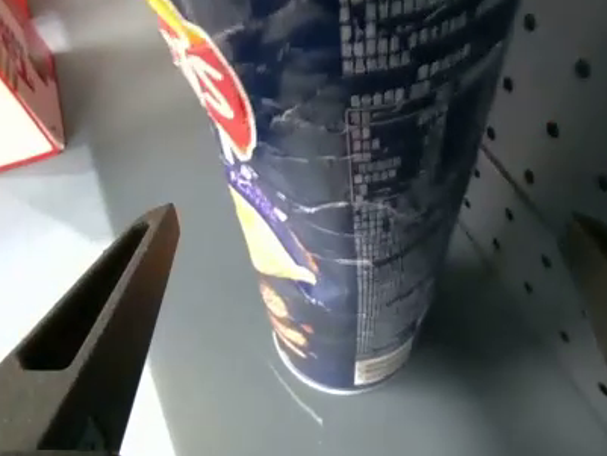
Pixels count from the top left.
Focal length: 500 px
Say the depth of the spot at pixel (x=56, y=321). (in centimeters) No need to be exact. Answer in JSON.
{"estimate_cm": 9}
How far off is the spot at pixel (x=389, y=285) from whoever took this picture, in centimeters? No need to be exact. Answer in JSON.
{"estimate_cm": 13}
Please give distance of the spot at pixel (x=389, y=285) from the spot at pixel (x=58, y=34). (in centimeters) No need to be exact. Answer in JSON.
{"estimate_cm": 36}
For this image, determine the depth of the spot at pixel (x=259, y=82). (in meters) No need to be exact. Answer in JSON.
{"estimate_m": 0.08}
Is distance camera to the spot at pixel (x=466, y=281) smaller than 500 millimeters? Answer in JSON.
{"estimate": true}
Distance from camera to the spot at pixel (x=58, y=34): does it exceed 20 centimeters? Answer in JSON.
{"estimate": true}
